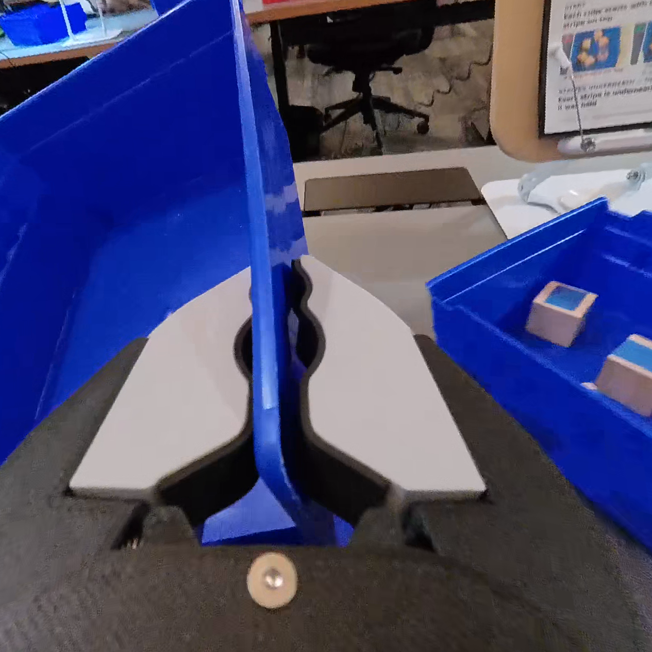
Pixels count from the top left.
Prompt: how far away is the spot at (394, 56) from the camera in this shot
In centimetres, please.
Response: I'd estimate 201.7 centimetres.

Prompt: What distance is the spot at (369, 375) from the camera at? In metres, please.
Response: Estimated at 0.087 metres.

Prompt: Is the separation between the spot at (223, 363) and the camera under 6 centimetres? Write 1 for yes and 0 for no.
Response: 0

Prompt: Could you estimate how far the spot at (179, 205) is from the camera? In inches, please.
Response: 11.8 inches from the camera.

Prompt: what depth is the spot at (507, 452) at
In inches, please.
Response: About 3.0 inches.

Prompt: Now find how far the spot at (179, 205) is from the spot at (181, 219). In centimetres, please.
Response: Best guess: 1.9 centimetres.

